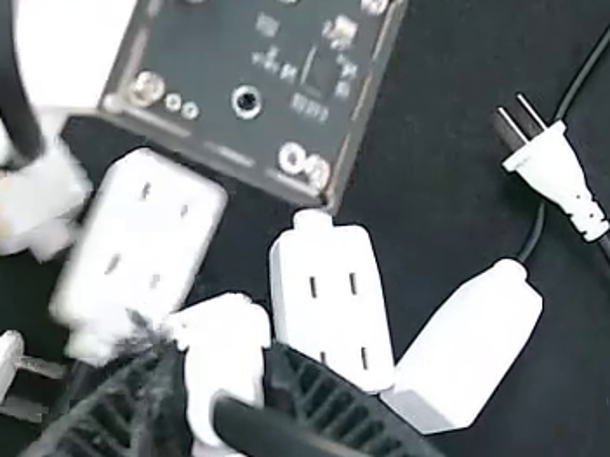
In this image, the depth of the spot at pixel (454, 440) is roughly 23.6 centimeters.
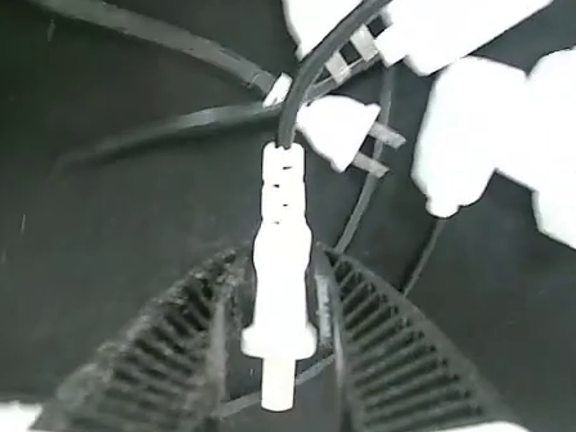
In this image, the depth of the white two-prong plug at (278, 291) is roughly 12.7 centimeters.
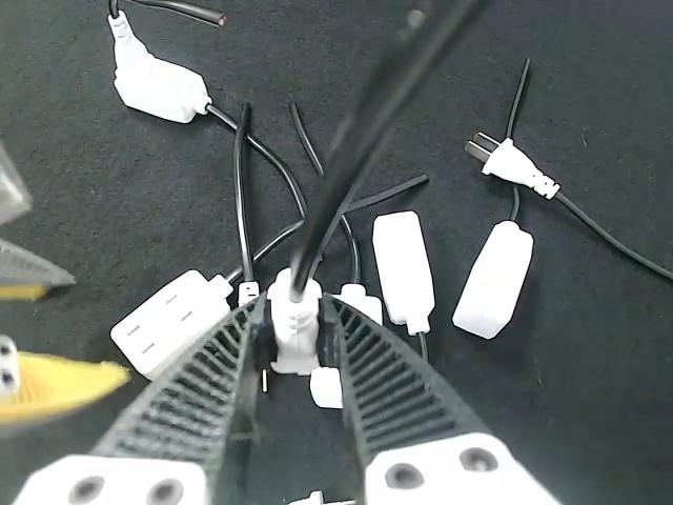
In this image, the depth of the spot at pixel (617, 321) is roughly 22.6 centimeters.
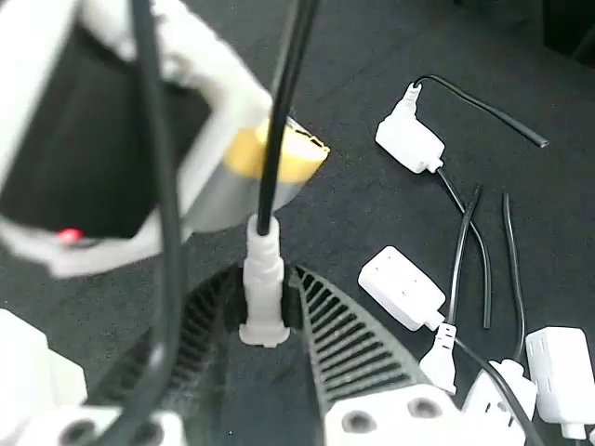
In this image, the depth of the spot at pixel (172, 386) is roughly 8.4 centimeters.
